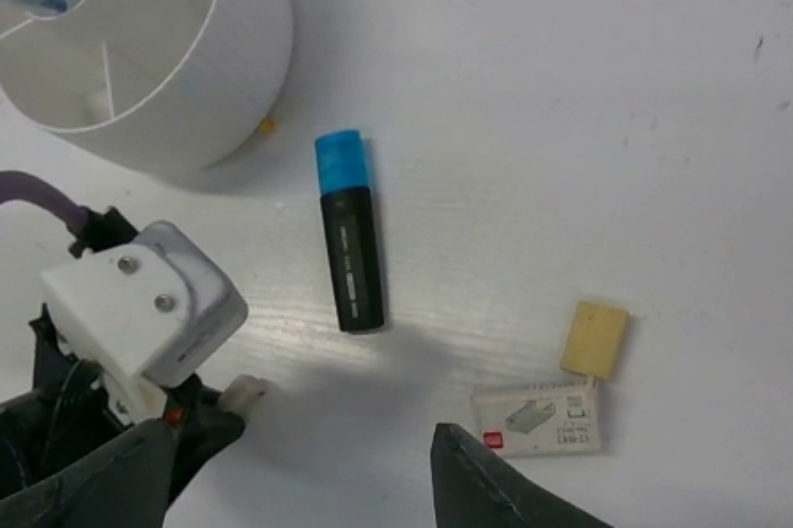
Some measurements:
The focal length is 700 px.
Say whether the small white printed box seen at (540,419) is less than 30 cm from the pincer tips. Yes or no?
yes

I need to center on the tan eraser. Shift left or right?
right

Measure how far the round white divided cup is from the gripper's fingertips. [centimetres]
26.6 cm

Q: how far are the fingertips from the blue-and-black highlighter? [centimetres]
22.0 cm

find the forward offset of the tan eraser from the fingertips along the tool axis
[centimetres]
12.1 cm

